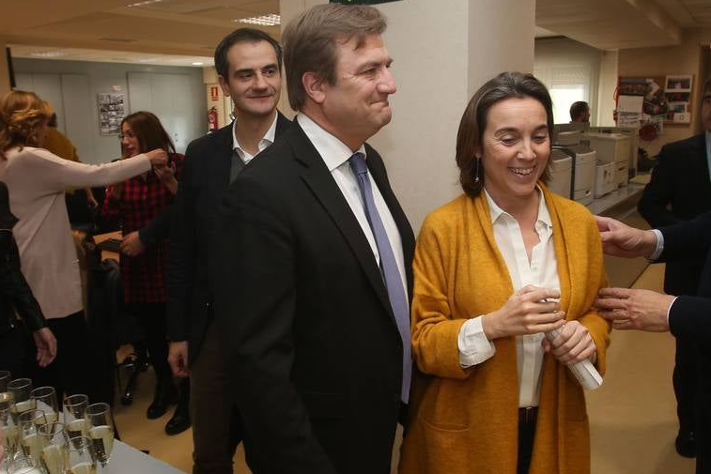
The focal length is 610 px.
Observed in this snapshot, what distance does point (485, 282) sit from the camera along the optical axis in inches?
56.7

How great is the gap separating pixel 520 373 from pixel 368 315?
0.43 m

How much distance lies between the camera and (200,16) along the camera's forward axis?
719 centimetres

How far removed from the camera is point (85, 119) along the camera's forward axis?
42.0 ft

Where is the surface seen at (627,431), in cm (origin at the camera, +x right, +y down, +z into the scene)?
(144, 103, 325)

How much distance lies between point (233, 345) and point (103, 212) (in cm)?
332

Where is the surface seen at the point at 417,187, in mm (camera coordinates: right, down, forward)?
(264, -214, 2604)

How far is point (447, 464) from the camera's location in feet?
4.86

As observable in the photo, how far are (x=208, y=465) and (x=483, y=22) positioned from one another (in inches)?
79.5

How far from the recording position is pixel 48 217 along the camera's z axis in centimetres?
275

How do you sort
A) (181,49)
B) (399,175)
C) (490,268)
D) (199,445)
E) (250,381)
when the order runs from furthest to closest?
(181,49)
(399,175)
(199,445)
(490,268)
(250,381)

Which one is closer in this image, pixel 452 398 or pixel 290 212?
pixel 290 212

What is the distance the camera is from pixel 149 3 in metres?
6.30

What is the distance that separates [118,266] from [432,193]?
185 cm

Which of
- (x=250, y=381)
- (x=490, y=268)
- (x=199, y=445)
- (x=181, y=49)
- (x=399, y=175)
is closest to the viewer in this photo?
(x=250, y=381)

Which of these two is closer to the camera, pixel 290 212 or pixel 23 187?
pixel 290 212

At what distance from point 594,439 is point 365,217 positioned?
2370 millimetres

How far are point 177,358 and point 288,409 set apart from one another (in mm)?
1146

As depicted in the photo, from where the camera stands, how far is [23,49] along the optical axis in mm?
10530

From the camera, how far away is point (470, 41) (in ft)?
7.90

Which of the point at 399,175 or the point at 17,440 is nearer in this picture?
the point at 17,440

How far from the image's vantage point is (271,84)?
6.77 ft

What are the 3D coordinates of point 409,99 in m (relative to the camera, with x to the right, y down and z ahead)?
(0.23, -0.58, 2.57)
